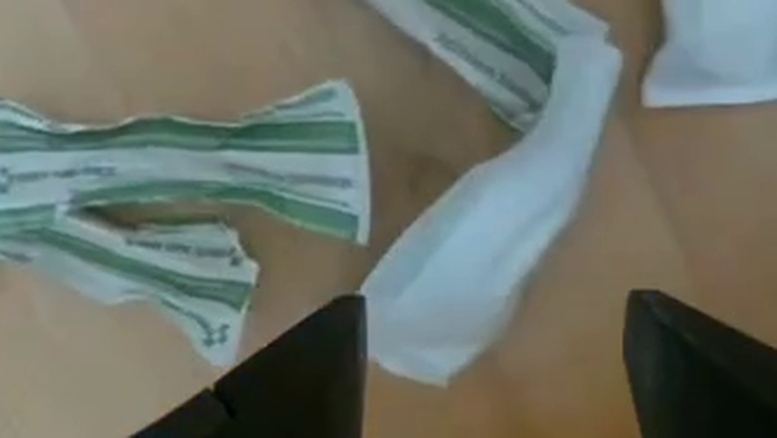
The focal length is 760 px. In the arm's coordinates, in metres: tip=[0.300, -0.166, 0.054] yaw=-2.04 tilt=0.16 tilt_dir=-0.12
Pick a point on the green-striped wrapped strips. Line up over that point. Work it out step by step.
Green-striped wrapped strips: at (174, 167)
Going straight down, the gripper lands at: (487, 236)
Offset right in the image ≈ -0.066 m
Offset up in the image ≈ 0.013 m
Image right, in the arm's axes = (cos(yaw), sin(yaw)) = (cos(-2.04), sin(-2.04)) = (-0.452, -0.892)
Image up, in the arm's axes = (-sin(yaw), cos(yaw)) = (0.892, -0.452)
Move = offset right × image right + offset up × image up = -0.066 × (-0.452, -0.892) + 0.013 × (0.892, -0.452) = (0.041, 0.053) m
New position = tip + move = (0.300, -0.166) + (0.041, 0.053) = (0.341, -0.113) m
Length of the move = √(0.041² + 0.053²) = 0.067 m
Lined up before the move (within 0.02 m)? 0.067 ≥ 0.02, so no
